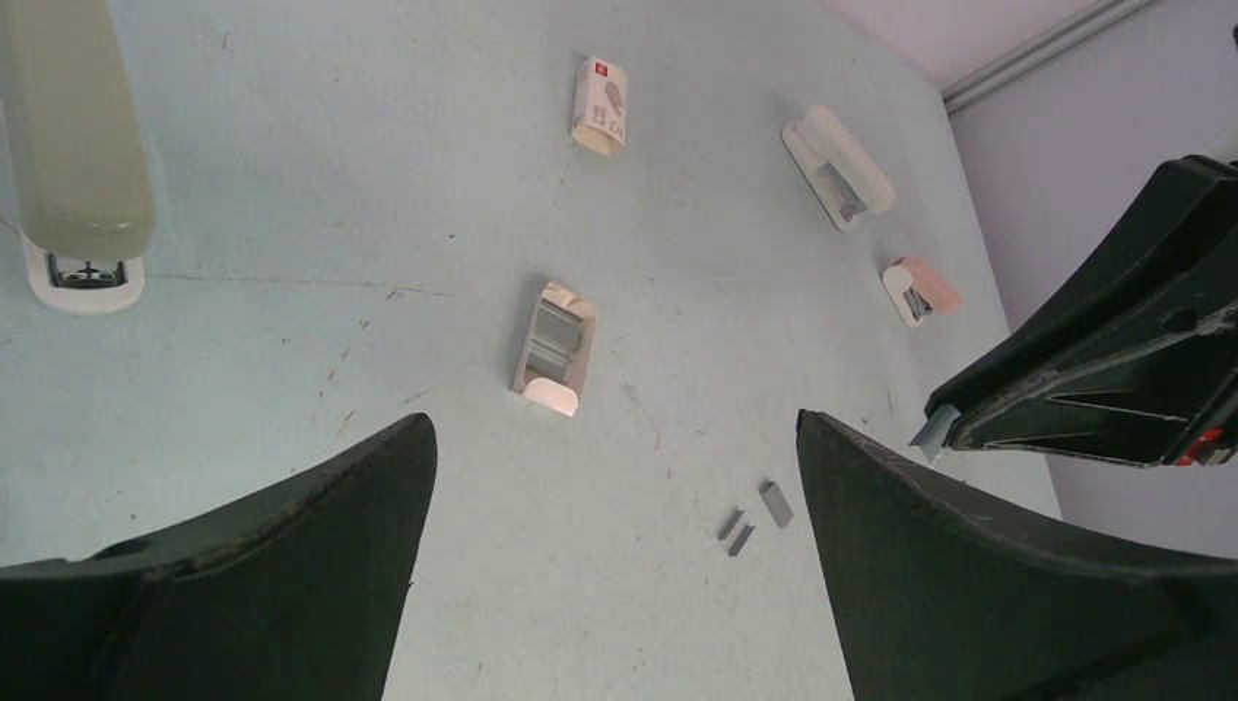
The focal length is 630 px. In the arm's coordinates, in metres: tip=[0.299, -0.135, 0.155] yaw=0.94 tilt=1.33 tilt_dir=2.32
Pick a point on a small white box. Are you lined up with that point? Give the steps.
Small white box: at (599, 116)
Going straight down, the gripper lands at: (398, 503)
Error right in the image ~ 0.081 m
Error up in the image ~ 0.230 m
Image right, in the arm's axes = (cos(yaw), sin(yaw)) = (cos(0.94), sin(0.94)) = (0.590, 0.808)
Image up, in the arm's axes = (-sin(yaw), cos(yaw)) = (-0.808, 0.590)
Move = error right * image right + error up * image up = 0.081 * (0.590, 0.808) + 0.230 * (-0.808, 0.590) = (-0.138, 0.201) m
New position = tip + move = (0.299, -0.135) + (-0.138, 0.201) = (0.161, 0.066) m
Distance to move = sqrt((-0.138)**2 + 0.201**2) = 0.244 m
Lined up (within 0.02 m)? 0.244 >= 0.02, so no
